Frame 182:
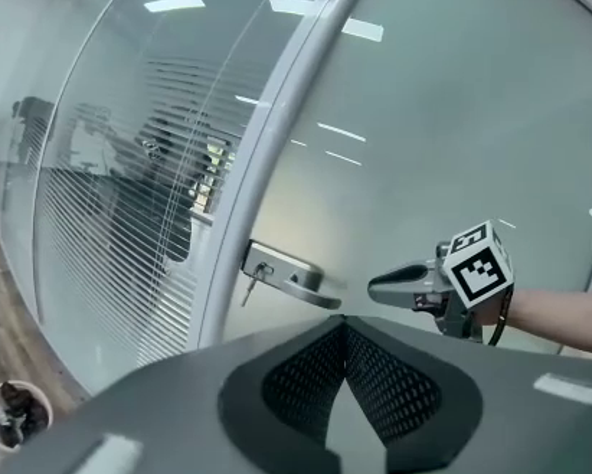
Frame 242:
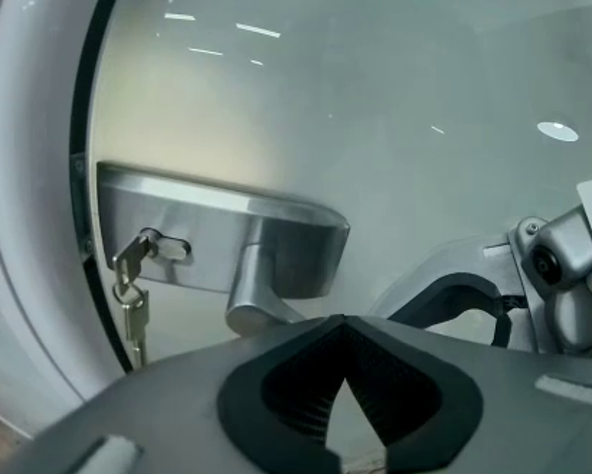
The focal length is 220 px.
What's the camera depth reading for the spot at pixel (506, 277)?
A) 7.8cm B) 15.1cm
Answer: A
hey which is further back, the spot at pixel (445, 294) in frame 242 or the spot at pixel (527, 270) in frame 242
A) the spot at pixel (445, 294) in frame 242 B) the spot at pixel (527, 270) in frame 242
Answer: A
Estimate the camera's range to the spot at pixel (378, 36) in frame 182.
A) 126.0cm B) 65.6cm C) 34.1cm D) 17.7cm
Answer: C
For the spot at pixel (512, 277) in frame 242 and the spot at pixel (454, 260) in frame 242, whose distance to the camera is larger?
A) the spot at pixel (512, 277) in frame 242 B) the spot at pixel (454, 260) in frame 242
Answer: B
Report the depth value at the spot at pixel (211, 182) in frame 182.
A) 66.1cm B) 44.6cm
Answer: B
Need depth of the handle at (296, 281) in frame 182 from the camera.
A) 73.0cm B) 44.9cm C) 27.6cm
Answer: B
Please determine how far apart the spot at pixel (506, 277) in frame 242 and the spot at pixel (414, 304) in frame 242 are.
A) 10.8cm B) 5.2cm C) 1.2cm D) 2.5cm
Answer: B
